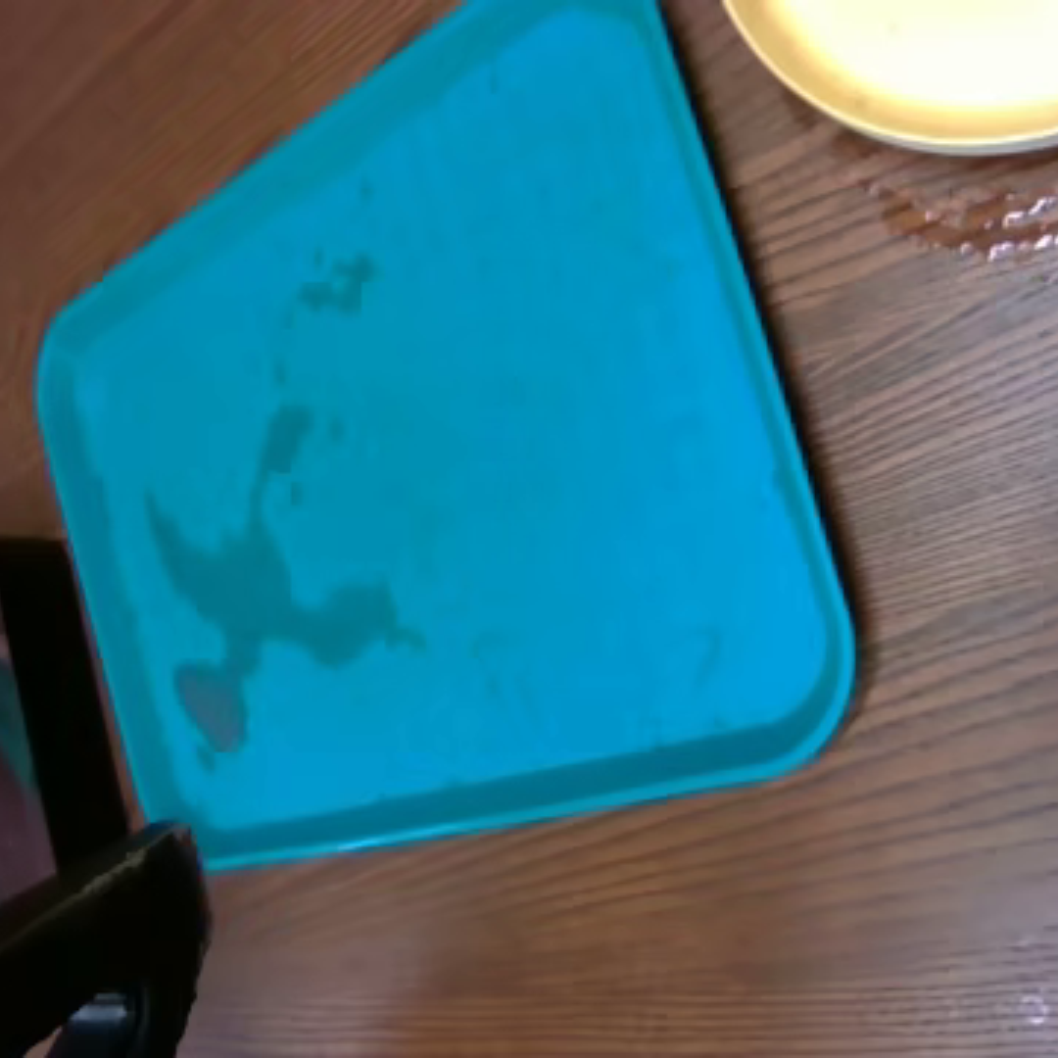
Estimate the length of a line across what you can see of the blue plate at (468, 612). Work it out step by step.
Physical size ~ 30.6 cm
Opposite edges: (326, 112), (525, 820)
Size in pixels = sqrt((525 - 326)**2 + (820 - 112)**2) = 735 px
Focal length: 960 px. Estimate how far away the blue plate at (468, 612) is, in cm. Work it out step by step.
Depth = focal length * physical size / size in pixels = 960 * 30.6 / 735 = 40.0 cm
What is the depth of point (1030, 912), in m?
0.296
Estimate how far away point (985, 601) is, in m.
0.295
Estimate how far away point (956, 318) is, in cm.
29.3
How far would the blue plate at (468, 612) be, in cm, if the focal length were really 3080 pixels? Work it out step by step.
Depth = focal length * physical size / size in pixels = 3080 * 30.6 / 735 = 128.2 cm
